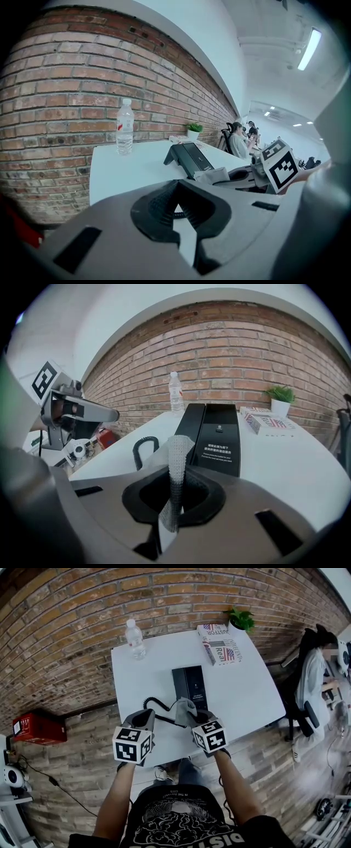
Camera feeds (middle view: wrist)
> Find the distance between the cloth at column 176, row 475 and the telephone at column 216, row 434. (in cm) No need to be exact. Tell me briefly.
Close to 10 cm.
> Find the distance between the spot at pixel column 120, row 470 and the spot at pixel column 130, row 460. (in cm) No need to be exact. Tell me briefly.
Close to 4 cm.
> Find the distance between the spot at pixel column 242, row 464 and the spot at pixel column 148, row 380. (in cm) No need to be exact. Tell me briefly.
Close to 67 cm.
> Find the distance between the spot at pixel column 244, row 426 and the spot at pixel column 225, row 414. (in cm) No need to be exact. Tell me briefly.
Close to 20 cm.
